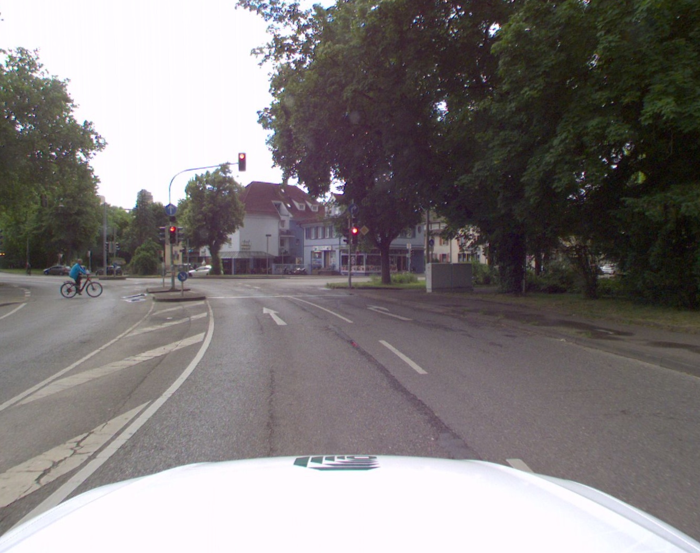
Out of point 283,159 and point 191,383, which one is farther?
point 283,159

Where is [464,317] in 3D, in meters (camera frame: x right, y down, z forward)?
(2.94, 1.03, 13.36)

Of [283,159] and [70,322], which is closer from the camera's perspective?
[70,322]

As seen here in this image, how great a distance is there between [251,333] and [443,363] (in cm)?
494

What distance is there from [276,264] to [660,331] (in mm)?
62069

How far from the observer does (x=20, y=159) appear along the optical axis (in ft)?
104

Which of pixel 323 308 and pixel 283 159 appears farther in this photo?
pixel 283 159

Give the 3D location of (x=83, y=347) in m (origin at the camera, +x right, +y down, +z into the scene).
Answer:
(-5.09, 1.32, 9.48)

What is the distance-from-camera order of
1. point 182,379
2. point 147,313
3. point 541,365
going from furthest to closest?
point 147,313 → point 541,365 → point 182,379

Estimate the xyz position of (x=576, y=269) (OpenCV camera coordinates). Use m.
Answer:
(7.51, -0.25, 17.30)

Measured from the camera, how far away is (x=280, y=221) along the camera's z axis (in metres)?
77.1

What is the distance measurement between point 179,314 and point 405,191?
38.4 feet

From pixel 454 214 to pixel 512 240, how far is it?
3.09 meters

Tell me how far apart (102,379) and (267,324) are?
5.80 metres

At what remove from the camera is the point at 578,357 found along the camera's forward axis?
7.83 meters

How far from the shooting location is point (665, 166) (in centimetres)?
1260

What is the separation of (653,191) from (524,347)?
15.1ft

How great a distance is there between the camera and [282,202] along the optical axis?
79226 mm

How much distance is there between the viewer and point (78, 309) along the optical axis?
17361 millimetres

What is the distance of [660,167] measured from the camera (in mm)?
12540

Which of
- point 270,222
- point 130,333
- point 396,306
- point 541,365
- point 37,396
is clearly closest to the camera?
point 37,396

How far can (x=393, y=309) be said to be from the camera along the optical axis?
15.9 m

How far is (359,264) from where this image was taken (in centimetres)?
6760
